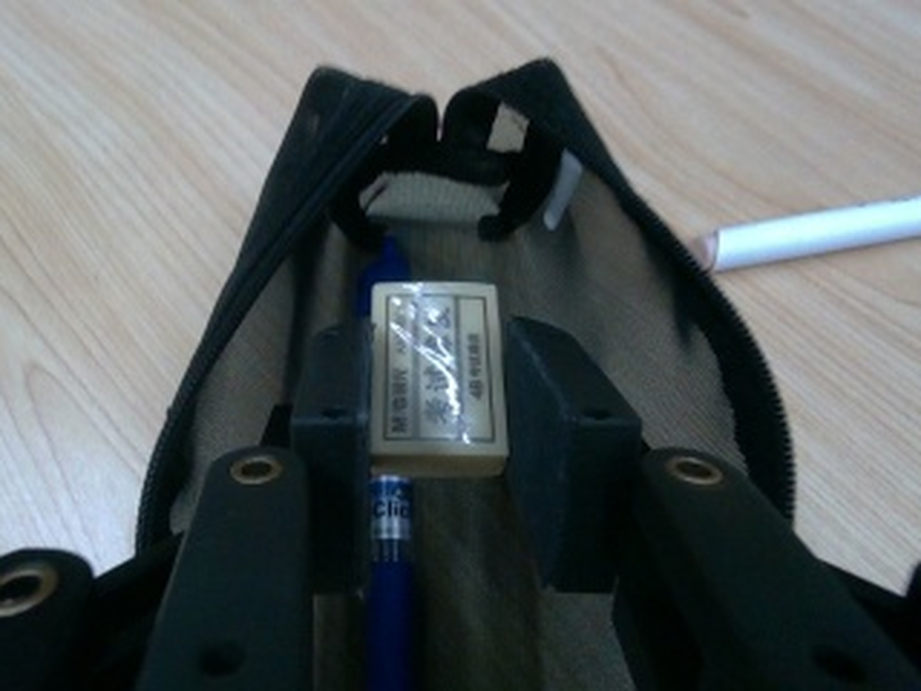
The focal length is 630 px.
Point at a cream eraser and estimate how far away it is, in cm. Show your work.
Pixel: (436, 358)
Edge pixels: (440, 283), (440, 476)
Size in pixels = 476 - 283 = 193 px
Real size ≈ 3.2 cm
Distance from the camera = focal length · real size / size in pixels = 630 · 3.2 / 193 = 10.4 cm
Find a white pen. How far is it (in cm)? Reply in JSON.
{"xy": [847, 226], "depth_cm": 18.8}
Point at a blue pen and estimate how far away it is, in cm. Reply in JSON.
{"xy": [387, 531], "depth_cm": 15.0}
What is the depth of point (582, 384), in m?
0.08
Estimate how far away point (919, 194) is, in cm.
20.5
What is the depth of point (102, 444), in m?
0.17
